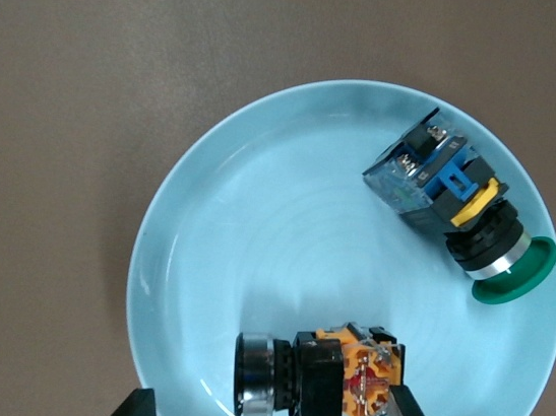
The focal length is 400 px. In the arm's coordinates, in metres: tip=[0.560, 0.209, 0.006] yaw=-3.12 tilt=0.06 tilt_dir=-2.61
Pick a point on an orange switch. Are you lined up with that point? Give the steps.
Orange switch: at (317, 378)
Going straight down, the gripper lands at: (274, 395)
Error right in the picture ≈ 0.016 m
Error up in the picture ≈ 0.013 m
Picture right, in the arm's axes = (cos(yaw), sin(yaw)) = (cos(-3.12), sin(-3.12)) = (-1.000, -0.022)
Picture up, in the arm's axes = (-sin(yaw), cos(yaw)) = (0.022, -1.000)
Move = error right × picture right + error up × picture up = 0.016 × (-1.000, -0.022) + 0.013 × (0.022, -1.000) = (-0.016, -0.013) m
New position = tip + move = (0.560, 0.209) + (-0.016, -0.013) = (0.544, 0.196) m
Length of the move = √((-0.016)² + (-0.013)²) = 0.021 m
Lined up (within 0.02 m)? 0.021 ≥ 0.02, so no
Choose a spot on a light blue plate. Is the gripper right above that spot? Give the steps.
Light blue plate: at (224, 252)
Going straight down, the gripper lands at: (274, 395)
Error right in the picture ≈ -0.021 m
Error up in the picture ≈ 0.059 m
Picture right, in the arm's axes = (cos(yaw), sin(yaw)) = (cos(-3.12), sin(-3.12)) = (-1.000, -0.022)
Picture up, in the arm's axes = (-sin(yaw), cos(yaw)) = (0.022, -1.000)
Move = error right × picture right + error up × picture up = -0.021 × (-1.000, -0.022) + 0.059 × (0.022, -1.000) = (0.022, -0.059) m
New position = tip + move = (0.560, 0.209) + (0.022, -0.059) = (0.582, 0.150) m
Length of the move = √(0.022² + (-0.059)²) = 0.063 m
Lined up (within 0.02 m)? 0.063 ≥ 0.02, so no
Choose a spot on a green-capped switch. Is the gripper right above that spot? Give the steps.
Green-capped switch: at (457, 206)
Going straight down, the gripper lands at: (274, 395)
Error right in the picture ≈ 0.072 m
Error up in the picture ≈ 0.076 m
Picture right, in the arm's axes = (cos(yaw), sin(yaw)) = (cos(-3.12), sin(-3.12)) = (-1.000, -0.022)
Picture up, in the arm's axes = (-sin(yaw), cos(yaw)) = (0.022, -1.000)
Move = error right × picture right + error up × picture up = 0.072 × (-1.000, -0.022) + 0.076 × (0.022, -1.000) = (-0.070, -0.078) m
New position = tip + move = (0.560, 0.209) + (-0.070, -0.078) = (0.490, 0.131) m
Length of the move = √((-0.070)² + (-0.078)²) = 0.105 m
Lined up (within 0.02 m)? 0.105 ≥ 0.02, so no
